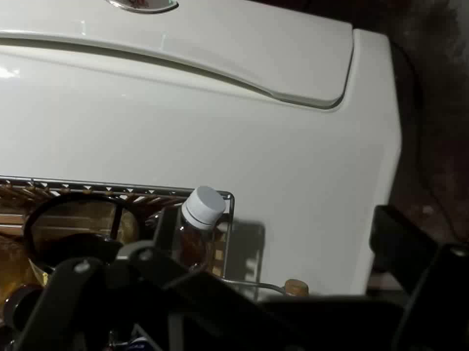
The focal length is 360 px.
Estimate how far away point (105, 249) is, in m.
0.292
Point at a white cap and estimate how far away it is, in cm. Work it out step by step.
Pixel: (204, 205)
Edge pixels: (191, 224), (216, 191)
Span in the image = √((216 - 191)² + (224 - 191)²) = 41 px
Actual span ≈ 3.5 cm
Distance from the camera = focal length × actual span / span in the image = 360 × 3.5 / 41 = 30.7 cm
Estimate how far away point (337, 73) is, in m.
0.424
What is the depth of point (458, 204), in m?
1.437
